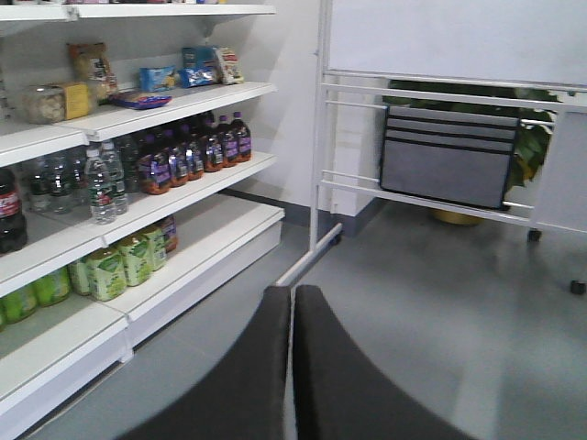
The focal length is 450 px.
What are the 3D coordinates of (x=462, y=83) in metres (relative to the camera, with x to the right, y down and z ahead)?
(0.512, -0.369, 1.371)

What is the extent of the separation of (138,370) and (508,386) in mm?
1099

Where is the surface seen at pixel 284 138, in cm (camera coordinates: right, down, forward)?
(-3.6, -30.9, 207.1)

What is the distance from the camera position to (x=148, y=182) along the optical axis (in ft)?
4.984

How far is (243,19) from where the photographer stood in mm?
1951

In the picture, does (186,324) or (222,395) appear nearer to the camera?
(222,395)

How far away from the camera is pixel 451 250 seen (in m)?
2.079

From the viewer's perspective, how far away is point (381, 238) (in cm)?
217.6

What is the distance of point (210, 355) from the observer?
1.451 metres

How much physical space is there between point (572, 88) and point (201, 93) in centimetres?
117.8

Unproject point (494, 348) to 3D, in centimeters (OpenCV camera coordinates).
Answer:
(65.5, 46.3, 148.0)

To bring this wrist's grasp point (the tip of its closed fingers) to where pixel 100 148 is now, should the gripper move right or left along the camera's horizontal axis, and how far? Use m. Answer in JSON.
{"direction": "left", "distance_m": 0.539}

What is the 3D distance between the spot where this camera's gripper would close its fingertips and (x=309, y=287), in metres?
0.013

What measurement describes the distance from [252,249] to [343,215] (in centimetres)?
47.7

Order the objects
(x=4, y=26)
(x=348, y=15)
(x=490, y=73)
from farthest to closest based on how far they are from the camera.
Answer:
(x=348, y=15)
(x=490, y=73)
(x=4, y=26)

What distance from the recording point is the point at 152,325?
1.480 meters

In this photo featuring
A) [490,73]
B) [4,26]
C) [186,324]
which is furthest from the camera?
[186,324]

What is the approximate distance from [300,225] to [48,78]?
1.282m

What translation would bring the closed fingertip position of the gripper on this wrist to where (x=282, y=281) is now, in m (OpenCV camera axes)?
(-0.036, 0.255, 1.585)

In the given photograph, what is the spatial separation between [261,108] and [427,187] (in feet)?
2.944

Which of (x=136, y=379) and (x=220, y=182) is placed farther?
(x=220, y=182)

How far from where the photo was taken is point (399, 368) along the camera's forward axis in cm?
139.4

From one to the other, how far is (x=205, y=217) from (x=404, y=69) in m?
1.037

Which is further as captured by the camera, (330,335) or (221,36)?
(221,36)

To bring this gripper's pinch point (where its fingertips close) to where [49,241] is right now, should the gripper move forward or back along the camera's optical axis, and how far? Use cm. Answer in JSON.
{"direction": "forward", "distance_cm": 112.6}

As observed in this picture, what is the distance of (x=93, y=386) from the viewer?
1.309m

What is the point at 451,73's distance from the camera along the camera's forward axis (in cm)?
135.9
